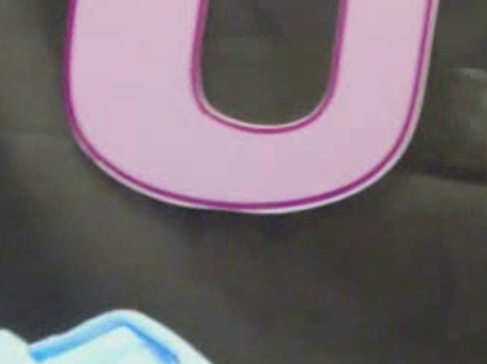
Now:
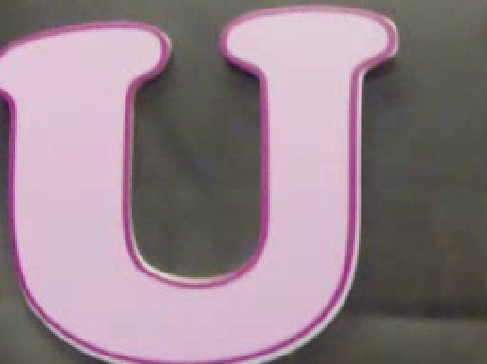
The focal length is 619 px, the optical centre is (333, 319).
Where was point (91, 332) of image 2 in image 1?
[140, 168]
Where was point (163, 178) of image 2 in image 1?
[234, 30]
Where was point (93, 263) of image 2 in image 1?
[152, 100]
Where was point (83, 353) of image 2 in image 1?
[130, 189]
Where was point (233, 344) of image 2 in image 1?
[286, 188]
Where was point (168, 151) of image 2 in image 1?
[243, 6]
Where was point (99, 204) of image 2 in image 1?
[165, 46]
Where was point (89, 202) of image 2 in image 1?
[155, 44]
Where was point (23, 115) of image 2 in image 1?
out of view
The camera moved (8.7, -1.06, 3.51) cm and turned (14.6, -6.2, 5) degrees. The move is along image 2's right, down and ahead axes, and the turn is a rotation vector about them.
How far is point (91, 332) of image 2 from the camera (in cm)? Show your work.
In image 1: (140, 168)
Lens distortion: too large to triangulate
Depth by eye ≈ 47.2 cm
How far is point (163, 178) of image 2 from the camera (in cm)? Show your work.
In image 1: (234, 30)
Lens distortion: too large to triangulate
Depth by eye ≈ 45.4 cm
